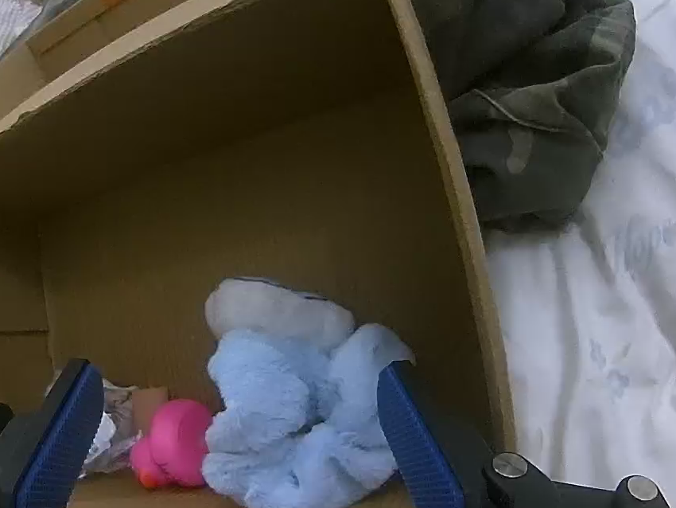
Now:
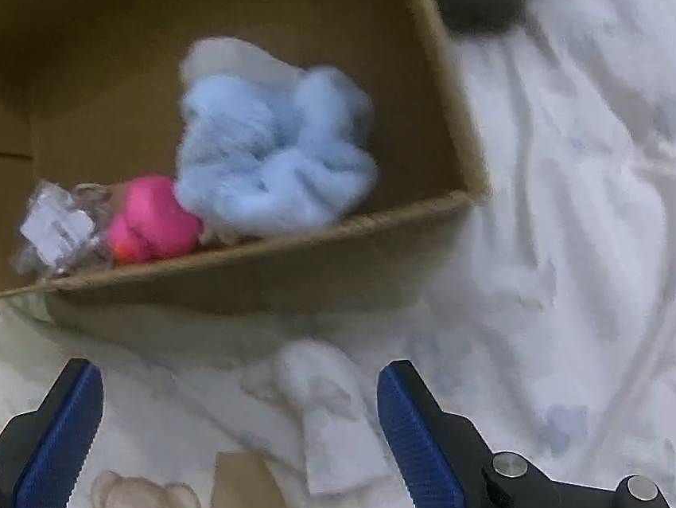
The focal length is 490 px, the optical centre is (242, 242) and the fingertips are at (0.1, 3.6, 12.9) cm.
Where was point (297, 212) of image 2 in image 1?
[327, 503]
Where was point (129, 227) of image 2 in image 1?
[153, 460]
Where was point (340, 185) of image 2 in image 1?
[373, 465]
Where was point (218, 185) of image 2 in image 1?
[247, 478]
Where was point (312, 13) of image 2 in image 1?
[350, 225]
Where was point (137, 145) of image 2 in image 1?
[160, 349]
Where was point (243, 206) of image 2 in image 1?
[274, 505]
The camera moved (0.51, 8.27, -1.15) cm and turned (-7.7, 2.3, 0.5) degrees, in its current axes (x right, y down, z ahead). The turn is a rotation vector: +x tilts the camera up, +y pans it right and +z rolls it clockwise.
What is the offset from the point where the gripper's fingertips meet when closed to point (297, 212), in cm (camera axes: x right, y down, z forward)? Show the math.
Match in image 1: (327, 503)
Lens distortion: too large to triangulate
Depth by eye ≈ 18.2 cm
Right of the camera = (x − centre x) × depth / focal length = (297 − 242) × 18.2 / 490 = 2.0 cm
Down from the camera = (y − centre y) × depth / focal length = (212 − 242) × 18.2 / 490 = -1.1 cm
From the fingertips = (right, down, depth) − fingertips = (2.0, -1.1, 18.2) − (0.1, 3.6, 12.9) = (1.9, -4.7, 5.3) cm
If I closed now, would that point be between the fingertips? no
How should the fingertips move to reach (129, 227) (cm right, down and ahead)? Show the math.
Match in image 1: (153, 460)
Lens distortion: too large to triangulate
Depth by eye ≈ 24.2 cm
Right of the camera = (x − centre x) × depth / focal length = (129 − 242) × 24.2 / 490 = -5.6 cm
Down from the camera = (y − centre y) × depth / focal length = (227 − 242) × 24.2 / 490 = -0.7 cm
From the fingertips = (right, down, depth) − fingertips = (-5.6, -0.7, 24.2) − (0.1, 3.6, 12.9) = (-5.7, -4.3, 11.3) cm
If I closed now, would that point be between the fingertips? no
